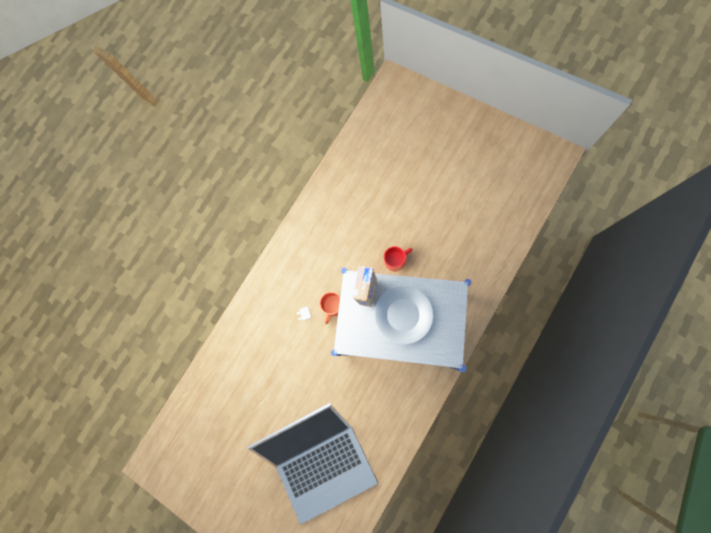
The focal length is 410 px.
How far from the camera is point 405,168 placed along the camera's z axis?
1649 millimetres

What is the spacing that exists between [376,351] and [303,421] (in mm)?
363

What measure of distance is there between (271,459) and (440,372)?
2.176 ft

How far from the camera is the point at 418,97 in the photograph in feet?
5.595

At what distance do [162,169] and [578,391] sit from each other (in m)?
2.530

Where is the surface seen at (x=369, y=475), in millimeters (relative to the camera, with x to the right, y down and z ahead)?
(48, 725, 1425)

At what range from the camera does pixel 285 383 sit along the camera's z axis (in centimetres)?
153.4

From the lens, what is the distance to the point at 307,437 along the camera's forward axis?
141.0cm

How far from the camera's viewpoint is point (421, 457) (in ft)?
6.824

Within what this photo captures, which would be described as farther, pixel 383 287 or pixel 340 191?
pixel 340 191

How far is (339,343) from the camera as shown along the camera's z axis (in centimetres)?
124.7

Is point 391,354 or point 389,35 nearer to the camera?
point 391,354

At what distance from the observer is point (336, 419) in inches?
55.12

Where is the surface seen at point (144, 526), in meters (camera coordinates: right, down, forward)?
(-1.114, 1.373, 2.173)

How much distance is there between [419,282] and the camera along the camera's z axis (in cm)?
125.5

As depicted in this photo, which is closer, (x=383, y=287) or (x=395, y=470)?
(x=383, y=287)

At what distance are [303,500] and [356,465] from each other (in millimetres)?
223
